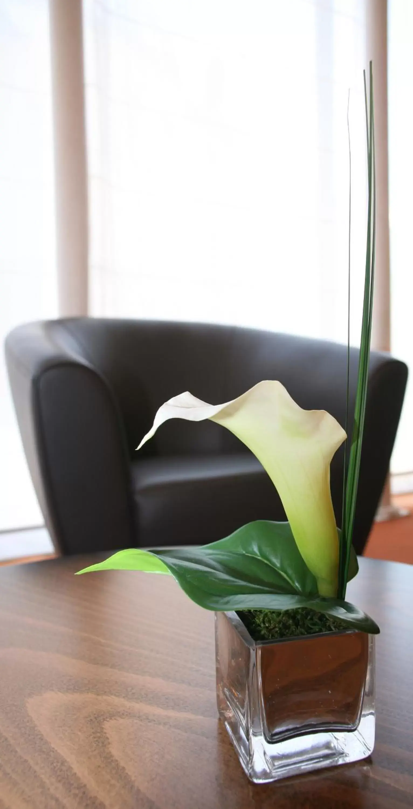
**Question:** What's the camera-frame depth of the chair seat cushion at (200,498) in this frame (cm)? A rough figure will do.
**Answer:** 178

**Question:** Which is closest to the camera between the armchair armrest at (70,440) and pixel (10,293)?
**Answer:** armchair armrest at (70,440)

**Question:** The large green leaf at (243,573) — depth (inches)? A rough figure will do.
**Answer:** 26

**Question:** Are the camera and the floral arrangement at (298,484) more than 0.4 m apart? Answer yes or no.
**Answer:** Yes

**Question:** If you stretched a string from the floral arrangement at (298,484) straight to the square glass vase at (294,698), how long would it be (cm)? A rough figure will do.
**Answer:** 14

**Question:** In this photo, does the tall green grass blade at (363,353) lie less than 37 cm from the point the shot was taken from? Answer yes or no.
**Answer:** No

